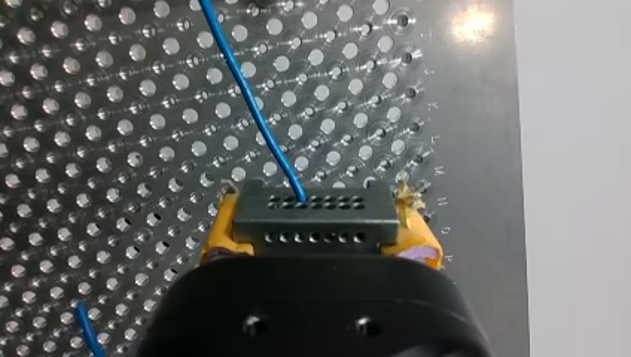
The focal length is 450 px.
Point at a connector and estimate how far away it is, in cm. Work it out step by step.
Location: (313, 229)
Edges: (234, 217), (398, 219)
Span in the image = √((398 - 234)² + (219 - 217)²) = 164 px
Physical span ≈ 4.5 cm
Depth = focal length × physical span / span in the image = 450 × 4.5 / 164 = 12.3 cm
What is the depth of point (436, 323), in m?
0.080
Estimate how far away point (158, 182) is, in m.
0.285
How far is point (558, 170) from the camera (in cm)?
28.8
